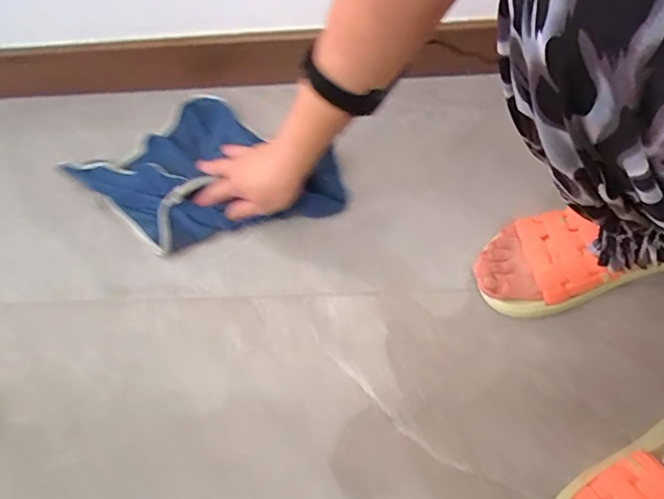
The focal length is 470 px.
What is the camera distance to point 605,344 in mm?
506

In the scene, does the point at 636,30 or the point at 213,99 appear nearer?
the point at 636,30

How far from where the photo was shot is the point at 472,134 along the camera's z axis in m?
0.638

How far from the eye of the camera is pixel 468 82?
66.1 centimetres

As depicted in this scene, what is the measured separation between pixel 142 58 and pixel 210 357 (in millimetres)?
449

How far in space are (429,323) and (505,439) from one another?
13.2 centimetres

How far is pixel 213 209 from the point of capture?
0.554m

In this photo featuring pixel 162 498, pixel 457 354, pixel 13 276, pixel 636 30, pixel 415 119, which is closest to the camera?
pixel 636 30

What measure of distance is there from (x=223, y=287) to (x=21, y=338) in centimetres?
22.4

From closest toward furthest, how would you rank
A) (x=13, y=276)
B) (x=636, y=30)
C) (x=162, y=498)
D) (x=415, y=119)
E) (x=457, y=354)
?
(x=636, y=30)
(x=162, y=498)
(x=457, y=354)
(x=13, y=276)
(x=415, y=119)

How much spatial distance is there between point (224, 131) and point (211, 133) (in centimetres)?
1.7

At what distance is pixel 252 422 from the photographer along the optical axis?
457 mm

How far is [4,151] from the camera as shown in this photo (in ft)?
2.141

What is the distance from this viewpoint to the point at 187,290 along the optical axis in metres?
0.540

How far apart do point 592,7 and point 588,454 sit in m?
0.429

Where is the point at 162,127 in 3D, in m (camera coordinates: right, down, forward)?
(-0.260, -0.187, 0.718)

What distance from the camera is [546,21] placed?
0.173 meters

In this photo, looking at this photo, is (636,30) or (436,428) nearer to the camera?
(636,30)

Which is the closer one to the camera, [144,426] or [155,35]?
[144,426]

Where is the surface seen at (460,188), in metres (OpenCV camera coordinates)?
(0.167, -0.079, 0.605)

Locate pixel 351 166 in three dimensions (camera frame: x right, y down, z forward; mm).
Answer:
(25, -107, 608)

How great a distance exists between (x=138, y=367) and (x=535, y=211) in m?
0.487

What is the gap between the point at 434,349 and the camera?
0.492 metres
